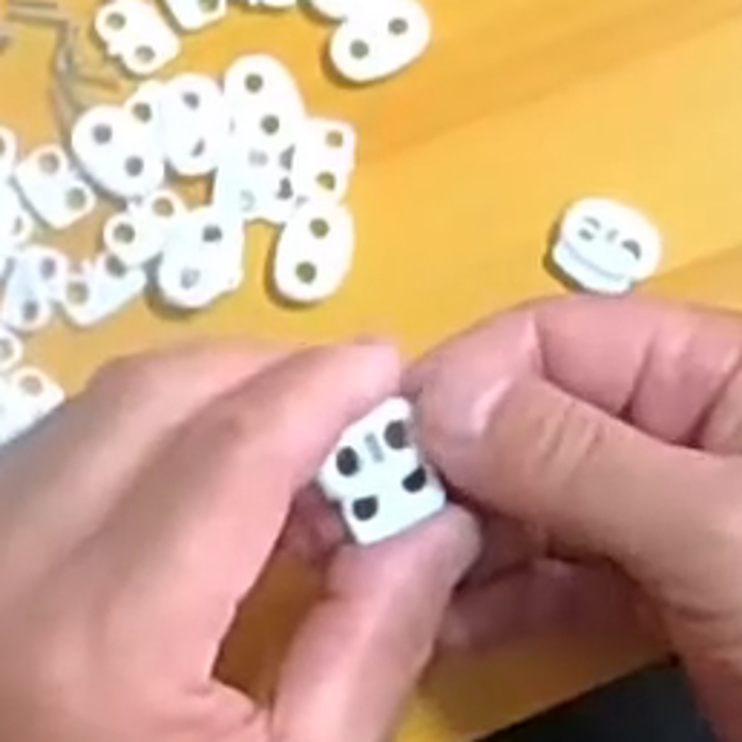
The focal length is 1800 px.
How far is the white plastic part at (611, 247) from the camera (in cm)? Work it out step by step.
Edge pixels: (547, 247), (663, 247)
True size ≈ 2.6 cm
Size in pixels = 663 − 547 = 116 px
Depth = focal length × true size ÷ size in pixels = 1800 × 2.6 ÷ 116 = 40.3 cm
